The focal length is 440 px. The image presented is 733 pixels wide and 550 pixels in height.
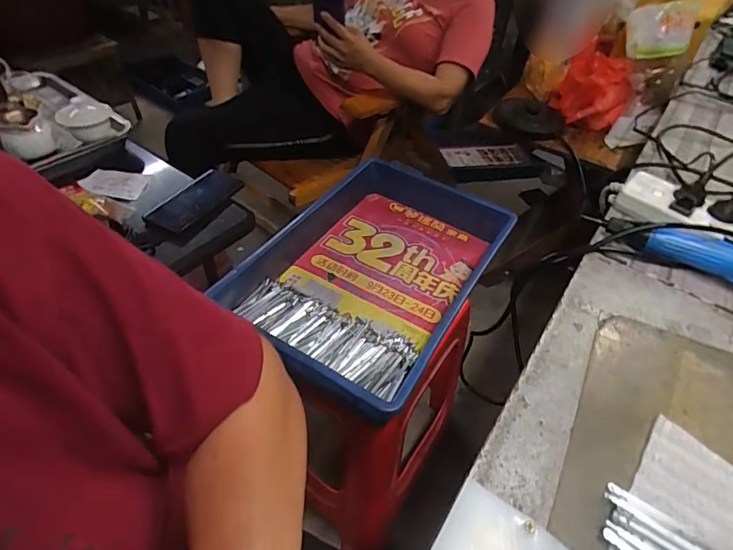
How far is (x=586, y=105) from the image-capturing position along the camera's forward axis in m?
0.832

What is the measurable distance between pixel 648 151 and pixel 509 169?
3.047 ft

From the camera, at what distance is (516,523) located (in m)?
0.313

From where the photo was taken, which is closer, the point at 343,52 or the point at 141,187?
the point at 141,187

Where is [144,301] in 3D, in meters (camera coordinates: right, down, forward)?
(-0.111, 0.013, 0.223)

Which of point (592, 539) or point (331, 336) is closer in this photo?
point (592, 539)

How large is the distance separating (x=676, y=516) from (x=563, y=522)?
0.085 m

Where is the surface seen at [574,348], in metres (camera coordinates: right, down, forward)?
(0.200, 0.070, 0.428)

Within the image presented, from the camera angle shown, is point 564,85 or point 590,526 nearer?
point 590,526

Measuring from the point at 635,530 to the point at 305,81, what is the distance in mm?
1034

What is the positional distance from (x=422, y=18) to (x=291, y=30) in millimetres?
373

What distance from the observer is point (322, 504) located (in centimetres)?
77.2

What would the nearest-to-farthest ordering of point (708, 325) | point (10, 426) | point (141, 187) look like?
point (10, 426) → point (708, 325) → point (141, 187)

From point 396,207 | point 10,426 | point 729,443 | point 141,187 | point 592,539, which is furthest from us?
point 396,207

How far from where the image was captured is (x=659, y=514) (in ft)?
1.059

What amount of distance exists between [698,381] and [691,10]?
25.69 inches

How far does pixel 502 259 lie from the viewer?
1.229 meters

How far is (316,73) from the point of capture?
1.020 m

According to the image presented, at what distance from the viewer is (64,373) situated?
0.185 meters

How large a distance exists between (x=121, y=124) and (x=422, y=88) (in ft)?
1.891

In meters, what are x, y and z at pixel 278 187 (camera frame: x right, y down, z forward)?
(-0.224, -0.221, 1.130)

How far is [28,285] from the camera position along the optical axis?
0.169m

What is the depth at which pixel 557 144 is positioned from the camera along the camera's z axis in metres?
0.862
